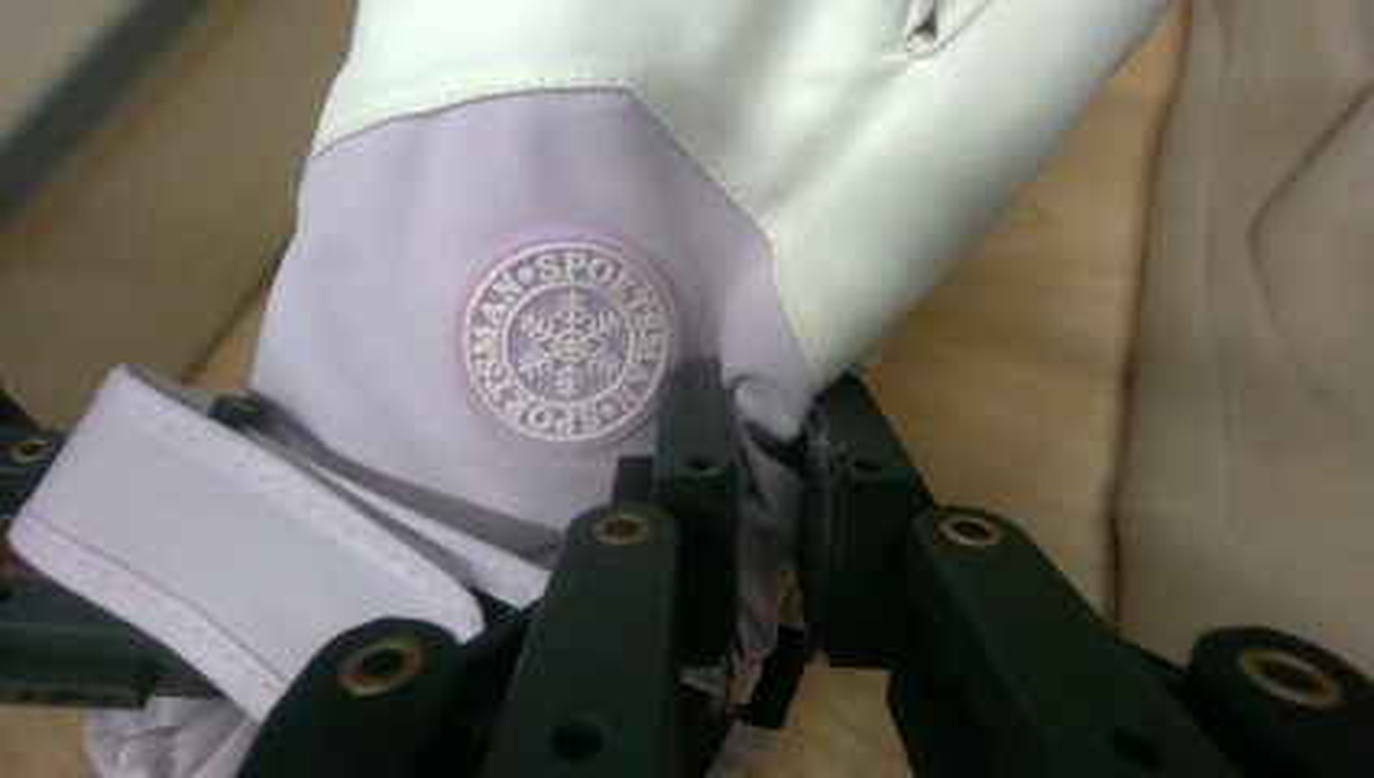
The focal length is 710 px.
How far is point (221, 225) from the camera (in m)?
0.25
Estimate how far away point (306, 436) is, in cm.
10.1
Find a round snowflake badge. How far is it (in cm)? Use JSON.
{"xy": [562, 345], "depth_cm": 9.3}
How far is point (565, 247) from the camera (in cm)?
8.9
